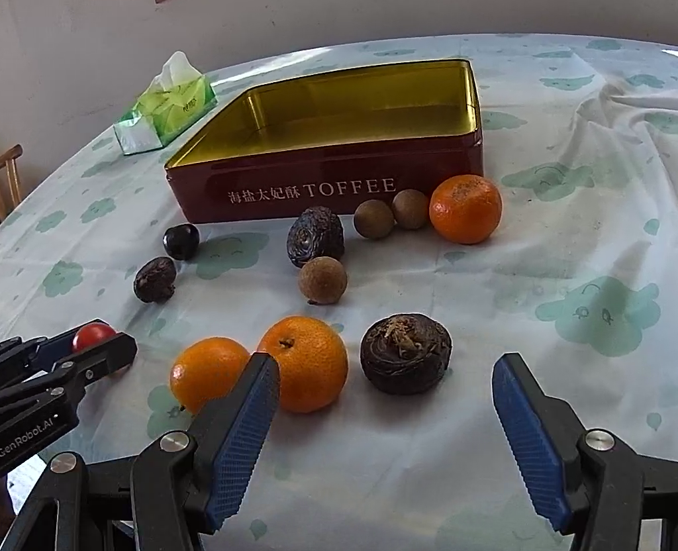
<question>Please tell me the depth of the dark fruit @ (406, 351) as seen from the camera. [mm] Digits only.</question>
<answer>157</answer>
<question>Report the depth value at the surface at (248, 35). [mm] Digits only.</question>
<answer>827</answer>
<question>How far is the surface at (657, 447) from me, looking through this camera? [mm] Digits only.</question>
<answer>113</answer>
